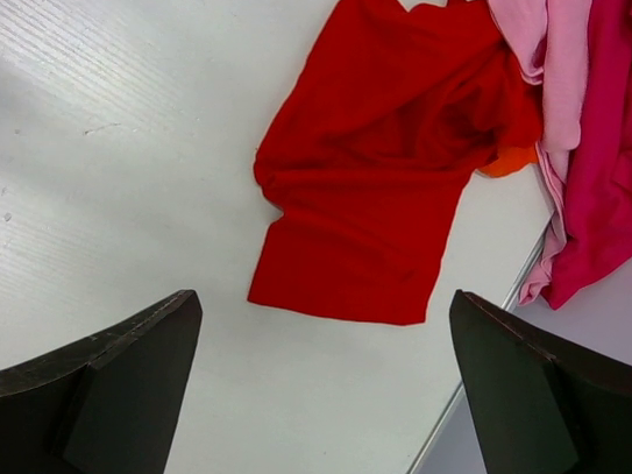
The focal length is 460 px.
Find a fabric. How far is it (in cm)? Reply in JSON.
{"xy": [404, 101], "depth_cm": 31.9}
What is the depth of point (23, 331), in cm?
28.7
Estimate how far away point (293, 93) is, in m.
0.318
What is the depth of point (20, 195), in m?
0.271
